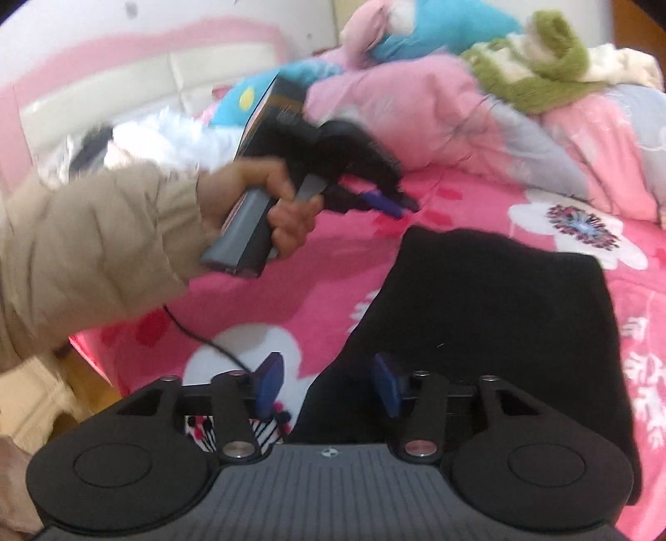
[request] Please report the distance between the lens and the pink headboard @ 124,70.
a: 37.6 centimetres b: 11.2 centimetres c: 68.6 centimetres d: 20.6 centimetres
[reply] c
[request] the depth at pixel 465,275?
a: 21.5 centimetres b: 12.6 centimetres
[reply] a
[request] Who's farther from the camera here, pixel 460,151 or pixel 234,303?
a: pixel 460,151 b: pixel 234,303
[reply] a
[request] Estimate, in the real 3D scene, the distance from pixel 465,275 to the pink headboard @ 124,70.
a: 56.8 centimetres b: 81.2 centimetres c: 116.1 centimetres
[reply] c
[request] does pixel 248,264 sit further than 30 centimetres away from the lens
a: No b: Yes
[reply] a
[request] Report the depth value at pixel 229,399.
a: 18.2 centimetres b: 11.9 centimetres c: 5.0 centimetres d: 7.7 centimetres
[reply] d
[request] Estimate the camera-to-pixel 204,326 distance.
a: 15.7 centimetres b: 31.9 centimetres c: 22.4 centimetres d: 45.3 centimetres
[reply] c
